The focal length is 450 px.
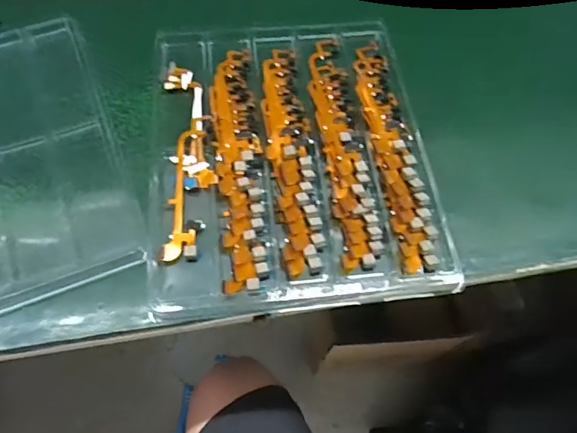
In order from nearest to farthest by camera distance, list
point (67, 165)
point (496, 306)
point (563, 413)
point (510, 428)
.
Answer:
point (67, 165) → point (563, 413) → point (510, 428) → point (496, 306)

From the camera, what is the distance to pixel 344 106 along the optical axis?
0.393 m

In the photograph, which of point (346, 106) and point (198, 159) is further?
point (346, 106)

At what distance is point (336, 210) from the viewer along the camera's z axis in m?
0.335

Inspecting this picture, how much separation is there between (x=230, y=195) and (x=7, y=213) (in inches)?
6.54

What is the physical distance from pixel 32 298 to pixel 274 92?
0.811ft

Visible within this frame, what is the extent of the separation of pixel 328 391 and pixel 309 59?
2.579 ft

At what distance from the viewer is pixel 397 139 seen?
1.216ft

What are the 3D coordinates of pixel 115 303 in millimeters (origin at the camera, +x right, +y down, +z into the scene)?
(-123, 62, 318)

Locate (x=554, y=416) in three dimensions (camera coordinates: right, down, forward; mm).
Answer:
(393, 294, 666)

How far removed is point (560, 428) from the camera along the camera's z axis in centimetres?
65.3

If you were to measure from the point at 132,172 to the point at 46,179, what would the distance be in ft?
0.213

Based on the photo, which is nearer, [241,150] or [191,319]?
[191,319]

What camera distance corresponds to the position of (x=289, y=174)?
0.351m

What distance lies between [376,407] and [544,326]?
384mm

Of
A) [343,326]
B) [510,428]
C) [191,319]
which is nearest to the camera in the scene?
[191,319]

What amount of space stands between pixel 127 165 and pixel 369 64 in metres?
0.236

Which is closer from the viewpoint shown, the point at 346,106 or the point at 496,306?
the point at 346,106

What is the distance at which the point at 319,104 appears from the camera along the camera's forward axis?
15.39 inches

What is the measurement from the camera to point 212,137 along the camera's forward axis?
364mm

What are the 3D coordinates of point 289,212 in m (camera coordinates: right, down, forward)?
(0.001, -0.003, 0.336)

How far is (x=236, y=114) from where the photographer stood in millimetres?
380

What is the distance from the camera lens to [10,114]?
381 millimetres
